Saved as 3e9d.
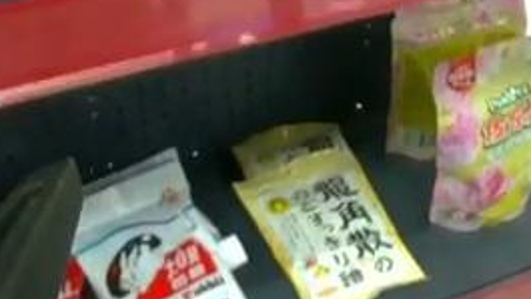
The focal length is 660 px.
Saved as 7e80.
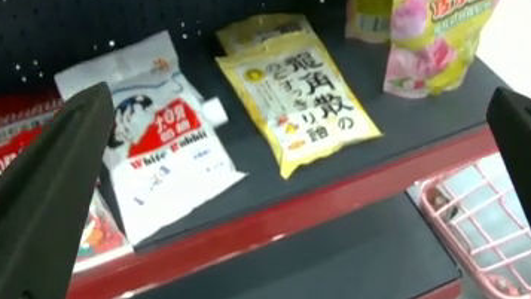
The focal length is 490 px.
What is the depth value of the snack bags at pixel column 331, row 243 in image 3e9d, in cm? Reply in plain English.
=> It's 65.8 centimetres away.
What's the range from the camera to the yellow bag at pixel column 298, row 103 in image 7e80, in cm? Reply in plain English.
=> That's 57.1 centimetres.
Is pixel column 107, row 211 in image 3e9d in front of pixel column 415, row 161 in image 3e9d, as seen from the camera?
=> Yes
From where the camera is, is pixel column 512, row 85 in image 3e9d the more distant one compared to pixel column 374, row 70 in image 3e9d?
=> No
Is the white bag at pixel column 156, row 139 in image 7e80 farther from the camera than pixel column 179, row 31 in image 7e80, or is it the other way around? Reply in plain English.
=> The more distant is pixel column 179, row 31 in image 7e80.
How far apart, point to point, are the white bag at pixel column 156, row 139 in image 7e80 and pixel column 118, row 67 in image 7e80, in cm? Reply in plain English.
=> I'd say 10.8 centimetres.
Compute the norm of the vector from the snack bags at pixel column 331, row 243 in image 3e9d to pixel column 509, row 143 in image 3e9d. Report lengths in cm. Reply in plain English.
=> It's about 20.3 centimetres.
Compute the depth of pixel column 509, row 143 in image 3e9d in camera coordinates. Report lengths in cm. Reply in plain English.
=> That's 64.8 centimetres.
